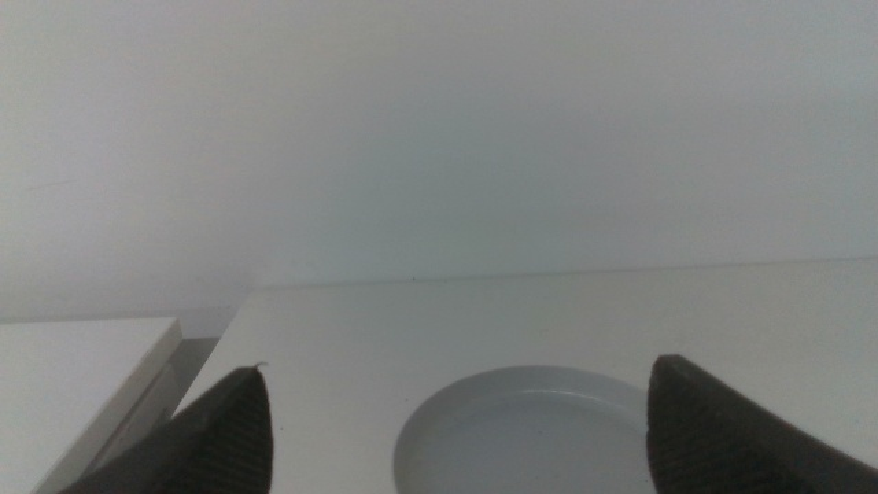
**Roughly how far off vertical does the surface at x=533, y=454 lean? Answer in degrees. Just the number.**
88

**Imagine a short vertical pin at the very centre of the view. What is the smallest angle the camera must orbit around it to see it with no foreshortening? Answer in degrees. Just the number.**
21

